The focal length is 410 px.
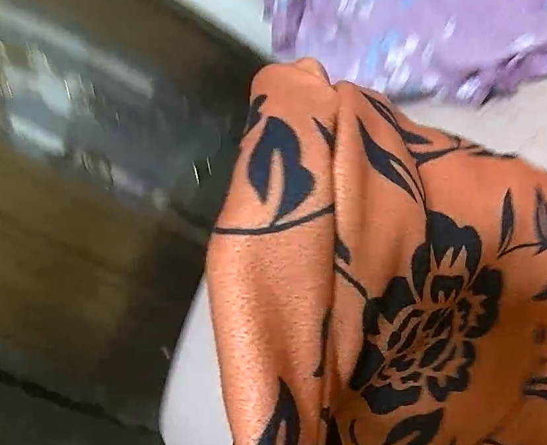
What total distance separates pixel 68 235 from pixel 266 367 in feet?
2.85

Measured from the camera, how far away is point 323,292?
3.48 inches

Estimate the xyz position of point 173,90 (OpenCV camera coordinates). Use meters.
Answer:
(-0.254, -0.351, 1.005)

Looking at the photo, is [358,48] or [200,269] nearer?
[358,48]

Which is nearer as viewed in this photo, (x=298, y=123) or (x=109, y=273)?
(x=298, y=123)

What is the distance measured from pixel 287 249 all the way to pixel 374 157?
0.04m

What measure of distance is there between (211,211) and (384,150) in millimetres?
955

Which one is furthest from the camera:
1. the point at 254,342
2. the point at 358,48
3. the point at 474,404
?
the point at 358,48

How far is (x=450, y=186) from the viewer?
0.12 metres

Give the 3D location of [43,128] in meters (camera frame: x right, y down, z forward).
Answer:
(-0.511, -0.238, 0.807)

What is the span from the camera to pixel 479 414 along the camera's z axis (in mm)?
119

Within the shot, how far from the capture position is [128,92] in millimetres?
932

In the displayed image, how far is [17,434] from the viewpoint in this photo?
0.69 meters

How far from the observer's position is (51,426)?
2.436 feet

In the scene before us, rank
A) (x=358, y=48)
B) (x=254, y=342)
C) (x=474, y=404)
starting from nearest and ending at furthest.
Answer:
(x=254, y=342)
(x=474, y=404)
(x=358, y=48)

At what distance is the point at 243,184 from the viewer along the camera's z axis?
0.10 meters

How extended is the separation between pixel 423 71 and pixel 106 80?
0.78m

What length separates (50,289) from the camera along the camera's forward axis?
0.79 m

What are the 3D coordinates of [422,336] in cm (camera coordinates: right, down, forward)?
(4.7, 3.4, 11.8)

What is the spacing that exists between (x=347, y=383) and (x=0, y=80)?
3.272ft

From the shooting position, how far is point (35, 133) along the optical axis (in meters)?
0.80

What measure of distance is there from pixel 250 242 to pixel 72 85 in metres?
0.96

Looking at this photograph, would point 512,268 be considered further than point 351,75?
No
